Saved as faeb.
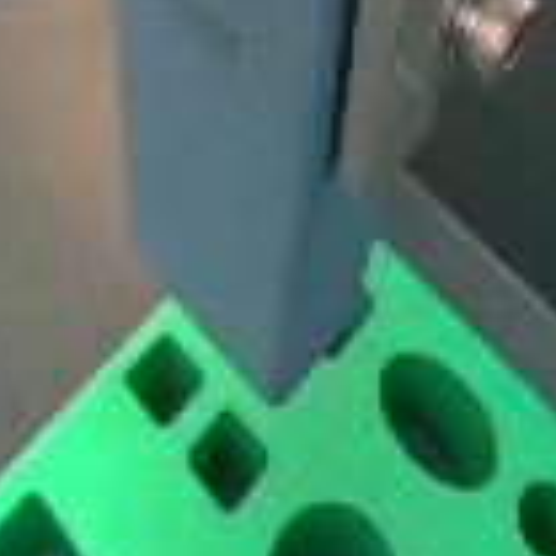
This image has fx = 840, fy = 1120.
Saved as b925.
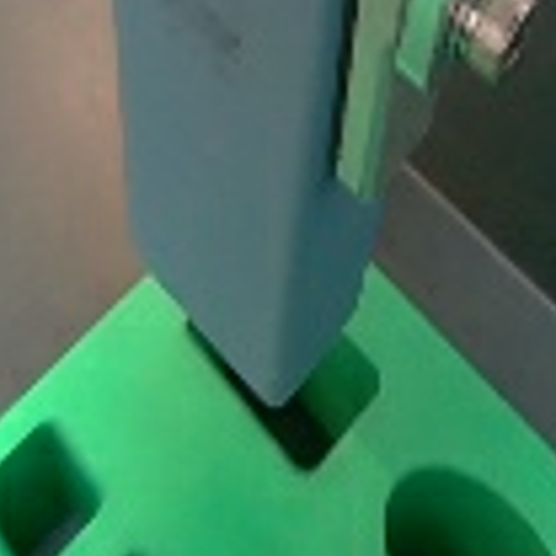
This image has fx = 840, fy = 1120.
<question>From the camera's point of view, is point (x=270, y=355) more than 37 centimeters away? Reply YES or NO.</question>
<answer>NO.</answer>
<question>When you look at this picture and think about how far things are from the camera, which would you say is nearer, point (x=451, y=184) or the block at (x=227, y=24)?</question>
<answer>The block at (x=227, y=24).</answer>
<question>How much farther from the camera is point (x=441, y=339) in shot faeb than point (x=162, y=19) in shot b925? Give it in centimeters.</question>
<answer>24.2 centimeters.</answer>
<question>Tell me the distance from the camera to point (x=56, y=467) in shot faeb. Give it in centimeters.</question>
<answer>34.1 centimeters.</answer>
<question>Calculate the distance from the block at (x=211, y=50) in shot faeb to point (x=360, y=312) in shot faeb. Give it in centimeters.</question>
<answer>27.1 centimeters.</answer>
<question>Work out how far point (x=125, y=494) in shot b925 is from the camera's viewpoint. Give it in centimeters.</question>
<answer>22.7 centimeters.</answer>
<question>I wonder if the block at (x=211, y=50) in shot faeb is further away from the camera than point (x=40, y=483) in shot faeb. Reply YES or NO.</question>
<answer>NO.</answer>
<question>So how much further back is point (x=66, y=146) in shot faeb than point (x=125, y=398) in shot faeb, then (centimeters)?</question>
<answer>11.8 centimeters.</answer>
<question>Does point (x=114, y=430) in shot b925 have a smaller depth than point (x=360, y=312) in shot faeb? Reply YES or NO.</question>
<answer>YES.</answer>
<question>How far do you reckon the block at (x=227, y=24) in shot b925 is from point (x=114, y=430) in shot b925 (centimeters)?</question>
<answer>13.0 centimeters.</answer>
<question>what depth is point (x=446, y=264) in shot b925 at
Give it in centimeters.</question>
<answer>32.7 centimeters.</answer>
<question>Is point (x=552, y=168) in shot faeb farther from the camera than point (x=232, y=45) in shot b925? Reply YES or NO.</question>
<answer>YES.</answer>
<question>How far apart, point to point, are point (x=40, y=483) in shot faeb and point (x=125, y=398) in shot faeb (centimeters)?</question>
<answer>4.4 centimeters.</answer>
